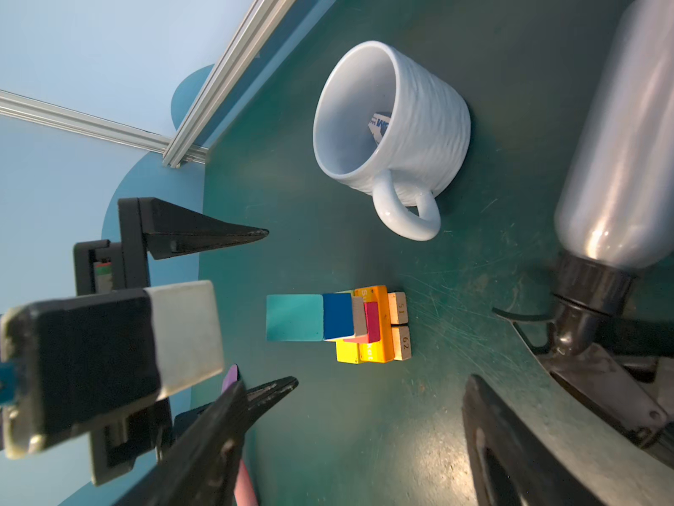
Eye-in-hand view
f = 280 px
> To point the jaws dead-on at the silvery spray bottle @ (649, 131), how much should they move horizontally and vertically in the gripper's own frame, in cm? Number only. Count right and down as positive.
[12.9, -6.9]
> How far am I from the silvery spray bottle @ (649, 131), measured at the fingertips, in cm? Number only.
15.8
